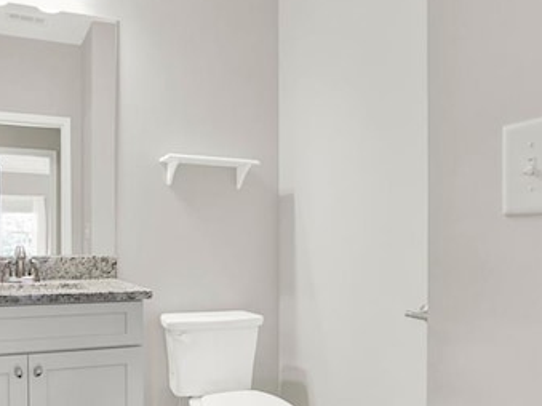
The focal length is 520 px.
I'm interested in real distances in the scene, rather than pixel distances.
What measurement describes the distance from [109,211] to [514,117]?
1.89m

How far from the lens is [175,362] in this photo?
2.18 metres

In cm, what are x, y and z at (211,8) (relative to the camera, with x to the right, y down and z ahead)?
(-30, -95, 262)

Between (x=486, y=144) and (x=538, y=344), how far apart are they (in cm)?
26

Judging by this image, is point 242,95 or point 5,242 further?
point 242,95

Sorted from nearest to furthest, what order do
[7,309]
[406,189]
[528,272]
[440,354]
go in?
[528,272] → [440,354] → [7,309] → [406,189]

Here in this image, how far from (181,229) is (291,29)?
113 cm

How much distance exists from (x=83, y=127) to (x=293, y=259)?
1.18 m

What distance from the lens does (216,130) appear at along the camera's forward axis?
8.50 feet

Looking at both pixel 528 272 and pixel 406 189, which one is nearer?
pixel 528 272

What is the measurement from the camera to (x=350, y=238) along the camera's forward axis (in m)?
2.24

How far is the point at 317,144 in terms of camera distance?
248cm

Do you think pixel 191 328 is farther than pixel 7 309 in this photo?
Yes

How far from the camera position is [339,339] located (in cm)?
228

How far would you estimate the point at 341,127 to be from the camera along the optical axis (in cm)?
233

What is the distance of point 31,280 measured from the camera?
204 centimetres

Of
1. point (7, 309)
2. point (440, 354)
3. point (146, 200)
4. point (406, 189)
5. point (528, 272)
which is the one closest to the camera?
point (528, 272)

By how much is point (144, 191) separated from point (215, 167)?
38 centimetres

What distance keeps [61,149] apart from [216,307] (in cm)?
105

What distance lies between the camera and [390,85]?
2068 mm

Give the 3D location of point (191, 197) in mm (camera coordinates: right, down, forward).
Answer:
(-394, -25, 2503)

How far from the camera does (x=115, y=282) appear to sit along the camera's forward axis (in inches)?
84.5

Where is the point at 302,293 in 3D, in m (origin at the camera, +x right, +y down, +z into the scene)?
(0.14, 0.44, 2.54)
